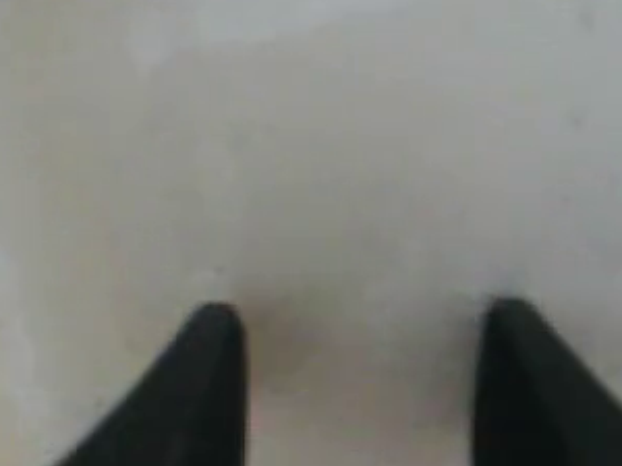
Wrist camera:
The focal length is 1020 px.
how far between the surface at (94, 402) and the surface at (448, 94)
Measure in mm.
64 mm
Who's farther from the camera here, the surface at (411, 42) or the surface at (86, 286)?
The surface at (86, 286)
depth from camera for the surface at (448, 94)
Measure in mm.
110 mm
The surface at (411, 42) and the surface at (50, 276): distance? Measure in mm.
56 mm
